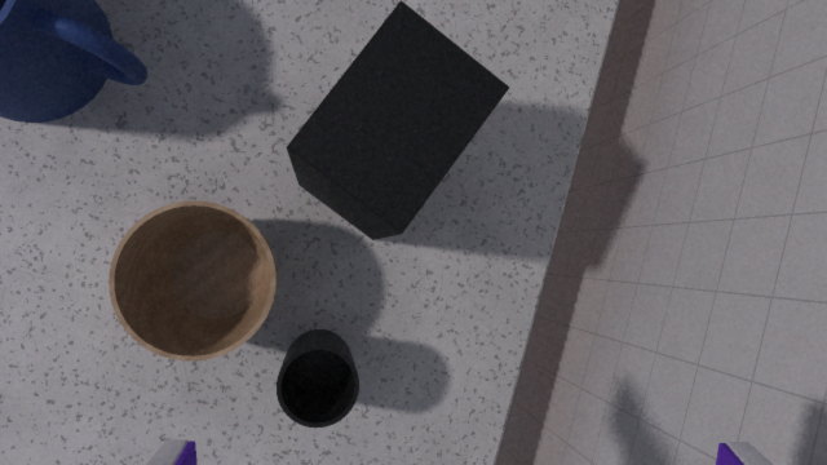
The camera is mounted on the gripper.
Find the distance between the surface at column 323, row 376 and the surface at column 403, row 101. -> Approx. 7.4 inches.
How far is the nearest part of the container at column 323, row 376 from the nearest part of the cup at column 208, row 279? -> Approx. 0.8 inches.
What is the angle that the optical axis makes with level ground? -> Approx. 81 degrees.
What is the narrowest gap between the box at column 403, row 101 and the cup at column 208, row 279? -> Approx. 1.3 inches.
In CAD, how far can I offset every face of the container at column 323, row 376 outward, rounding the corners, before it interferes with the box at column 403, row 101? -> Approx. 2.3 inches.
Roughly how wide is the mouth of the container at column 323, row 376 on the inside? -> Approx. 1.4 inches.
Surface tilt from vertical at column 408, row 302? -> Approx. 90 degrees.
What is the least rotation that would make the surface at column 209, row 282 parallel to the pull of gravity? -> Approx. 90 degrees.
